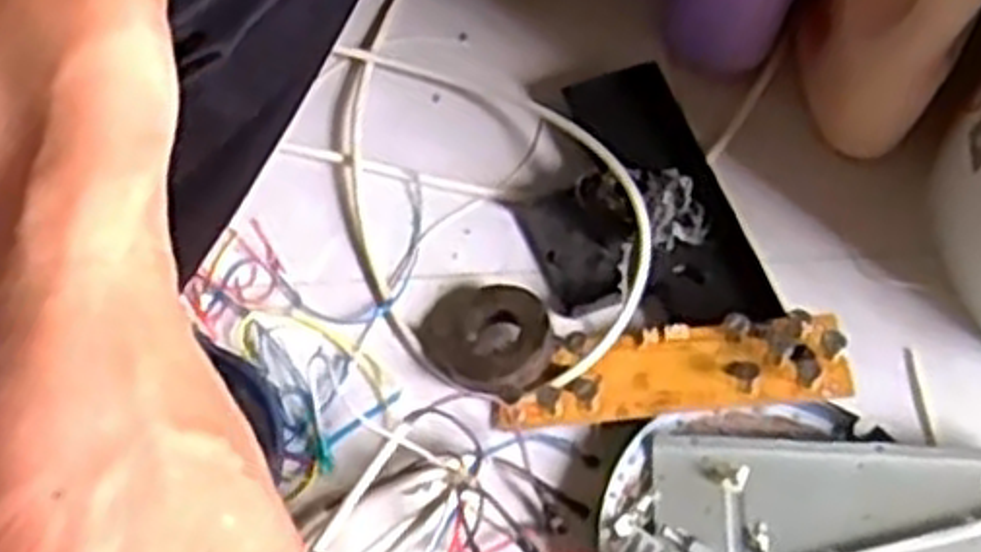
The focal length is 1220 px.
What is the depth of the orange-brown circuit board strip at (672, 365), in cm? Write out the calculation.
Opposite edges: (492, 410), (852, 373)
Physical size ~ 21.6 cm
Apparent size = sqrt((852 - 492)**2 + (410 - 373)**2) = 362 px
Distance = focal length * physical size / apparent size = 1220 * 21.6 / 362 = 72.8 cm
